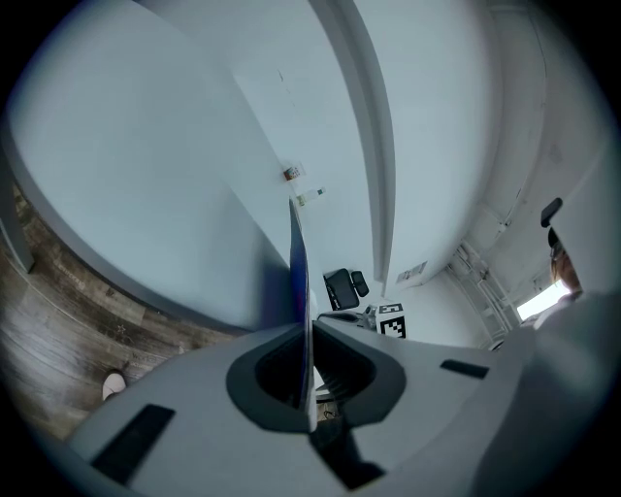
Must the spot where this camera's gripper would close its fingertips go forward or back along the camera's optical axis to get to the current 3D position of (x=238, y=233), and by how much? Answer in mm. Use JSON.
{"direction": "forward", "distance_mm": 55}

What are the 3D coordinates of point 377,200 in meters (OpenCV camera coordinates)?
(0.612, -0.436, 1.195)

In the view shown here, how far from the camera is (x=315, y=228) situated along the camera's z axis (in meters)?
1.30

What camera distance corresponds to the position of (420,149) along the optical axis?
0.77 metres

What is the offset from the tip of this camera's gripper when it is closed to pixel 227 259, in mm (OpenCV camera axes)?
(-86, -44, 21)

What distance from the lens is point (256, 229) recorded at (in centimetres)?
21.7

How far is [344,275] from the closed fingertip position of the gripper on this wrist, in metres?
1.80

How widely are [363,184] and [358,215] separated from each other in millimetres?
286

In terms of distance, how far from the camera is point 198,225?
0.353 feet

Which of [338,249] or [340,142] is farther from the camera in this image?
[338,249]

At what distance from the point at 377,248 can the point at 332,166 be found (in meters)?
1.16

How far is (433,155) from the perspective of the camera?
2.619 ft

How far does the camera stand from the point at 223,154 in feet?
0.61

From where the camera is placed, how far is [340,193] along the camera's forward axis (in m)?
1.09

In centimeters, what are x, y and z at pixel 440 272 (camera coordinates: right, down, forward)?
(275.6, 47.3, 246.8)

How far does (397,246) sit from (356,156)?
1064 mm

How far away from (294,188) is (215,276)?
1010 millimetres

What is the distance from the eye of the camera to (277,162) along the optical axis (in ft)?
2.56

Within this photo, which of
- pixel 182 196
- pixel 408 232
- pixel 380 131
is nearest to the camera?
pixel 182 196

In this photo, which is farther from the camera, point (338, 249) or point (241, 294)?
point (338, 249)

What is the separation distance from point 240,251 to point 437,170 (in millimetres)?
1495

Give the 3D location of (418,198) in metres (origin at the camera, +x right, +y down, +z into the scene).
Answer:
(0.959, -0.447, 1.070)

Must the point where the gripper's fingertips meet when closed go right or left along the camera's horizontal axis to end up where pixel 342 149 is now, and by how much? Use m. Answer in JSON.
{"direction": "right", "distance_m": 0.214}

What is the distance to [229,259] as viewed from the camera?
13.4 cm

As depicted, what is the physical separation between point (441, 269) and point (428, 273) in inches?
19.21

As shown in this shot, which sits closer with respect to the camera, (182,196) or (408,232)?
(182,196)

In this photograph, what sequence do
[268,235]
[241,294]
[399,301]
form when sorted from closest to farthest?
1. [241,294]
2. [268,235]
3. [399,301]
